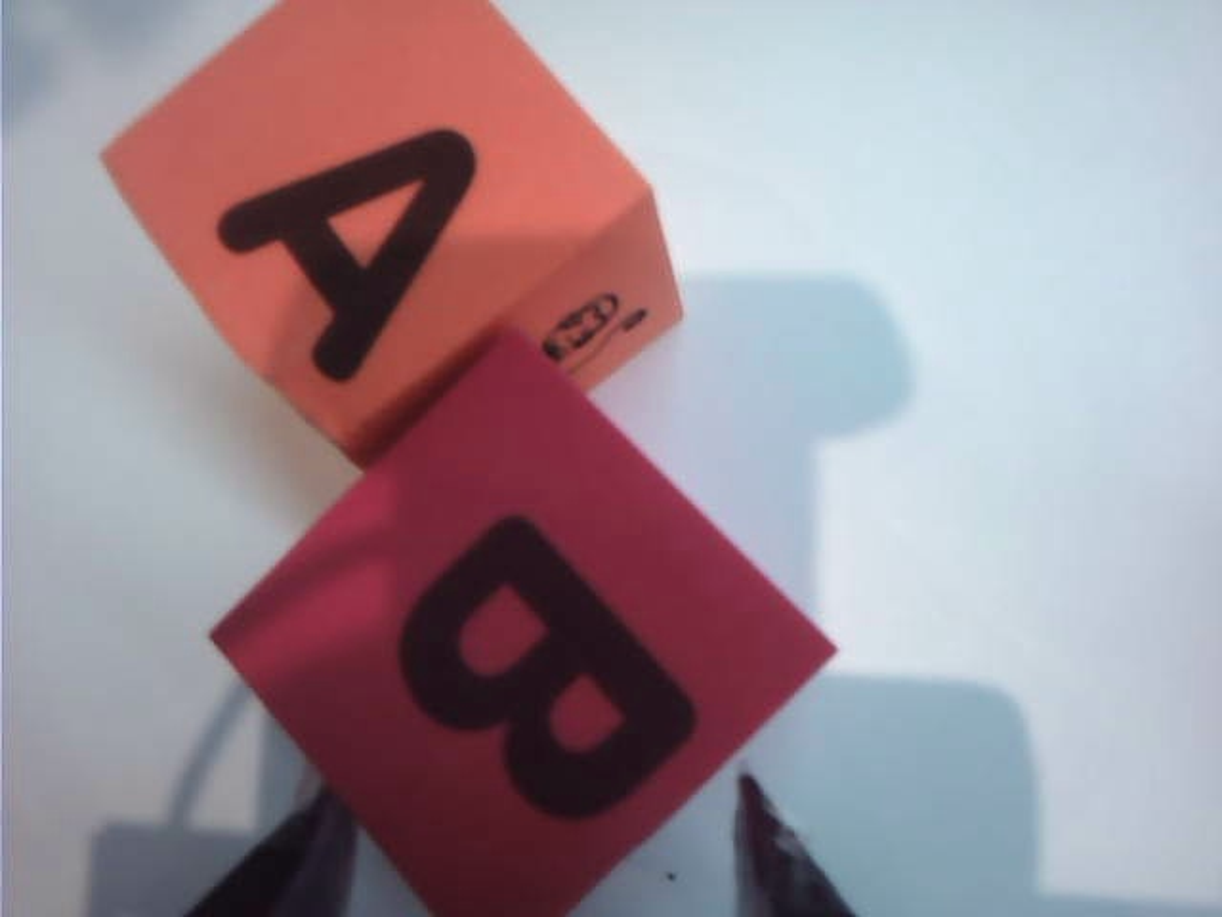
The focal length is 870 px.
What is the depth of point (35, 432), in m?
0.162
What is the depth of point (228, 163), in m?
0.104
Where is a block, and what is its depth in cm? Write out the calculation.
Location: (510, 644)
Edge pixels: (349, 491), (669, 814)
Size in pixels = √((669 − 349)² + (814 − 491)²) = 455 px
Actual size ≈ 5.1 cm
Depth = focal length × actual size / size in pixels = 870 × 5.1 / 455 = 9.8 cm
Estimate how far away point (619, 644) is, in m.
0.095
